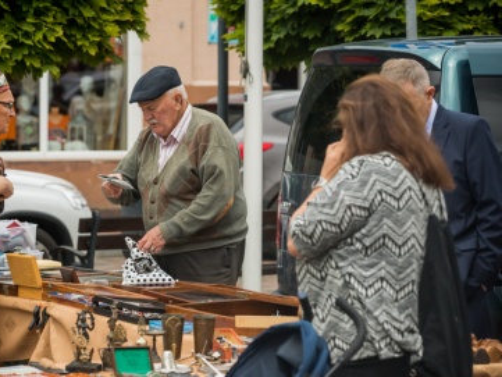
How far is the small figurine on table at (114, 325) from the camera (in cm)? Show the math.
Edges: (114, 301), (119, 346)
Physical span ≈ 18.3 cm
Span in the image = sqrt((119 - 114)^2 + (346 - 301)^2) = 45 px
Focal length ≈ 2350 px
Distance from the camera = focal length * physical span / span in the image = 2350 * 18.3 / 45 = 955.7 cm
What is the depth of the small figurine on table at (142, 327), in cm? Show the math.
Edges: (141, 312), (141, 345)
Physical span ≈ 13.3 cm
Span in the image = 345 - 312 = 33 px
Distance from the camera = focal length * physical span / span in the image = 2350 * 13.3 / 33 = 947.1 cm
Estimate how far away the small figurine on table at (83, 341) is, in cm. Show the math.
Edges: (84, 310), (83, 372)
Physical span ≈ 25.2 cm
Span in the image = sqrt((84 - 83)^2 + (372 - 310)^2) = 62 px
Distance from the camera = focal length * physical span / span in the image = 2350 * 25.2 / 62 = 955.2 cm
